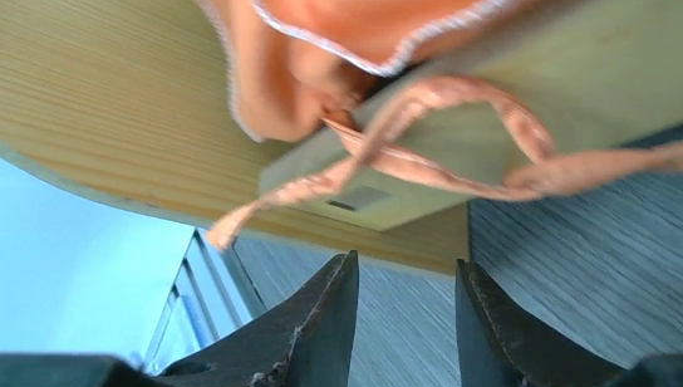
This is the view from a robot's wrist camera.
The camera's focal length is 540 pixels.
Judge whether the surface at (505, 359) lies more than 6 cm away from the camera. (Y/N)
Answer: Y.
I want to know how far the surface at (305, 19) is from the surface at (82, 175). I need it in centimeters. A rough figure will do.
Answer: ~8 cm.
Which is at less depth: the surface at (305, 19) or the surface at (244, 70)?
Answer: The surface at (305, 19).
Find the distance between the surface at (609, 64) and the camera. I need it in centimeters. A rough figure will do.
Answer: ~10 cm.
please estimate depth for the surface at (289, 117)
I need it in centimeters. A rough figure will do.
Answer: ~15 cm.
the camera and the surface at (402, 324) more than 50 cm apart? (Y/N)
Answer: N.
How far are the surface at (402, 324) and the surface at (609, 64) from each other? I need it in centimeters. A rough figure will do.
Answer: ~18 cm.
